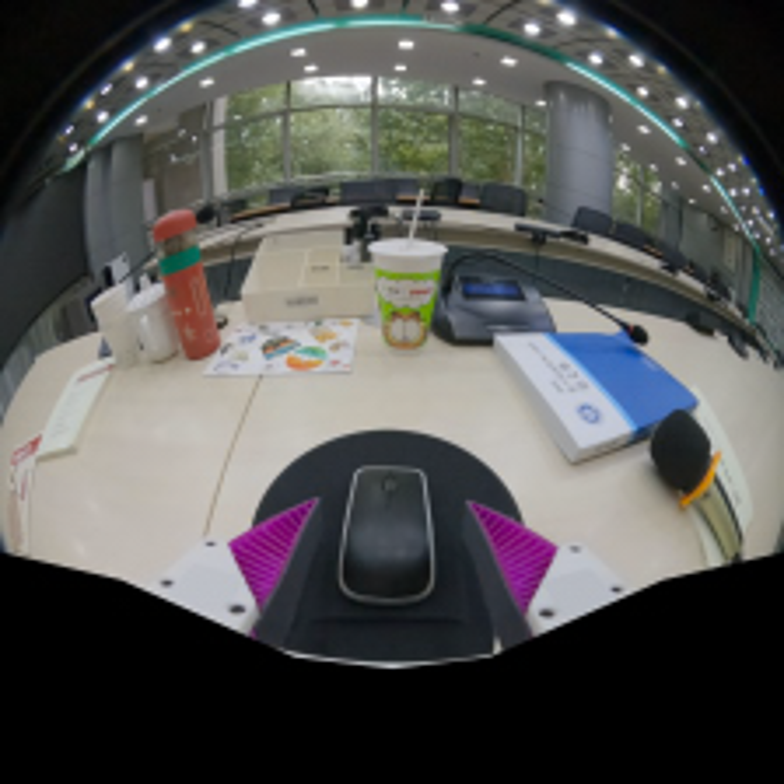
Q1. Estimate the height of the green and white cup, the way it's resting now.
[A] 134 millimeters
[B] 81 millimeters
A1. A

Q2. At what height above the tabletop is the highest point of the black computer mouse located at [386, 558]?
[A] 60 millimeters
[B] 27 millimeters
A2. B

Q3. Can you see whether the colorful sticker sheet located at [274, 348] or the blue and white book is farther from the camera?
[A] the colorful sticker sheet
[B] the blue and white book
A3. A

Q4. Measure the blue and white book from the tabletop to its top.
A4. 29 millimeters.

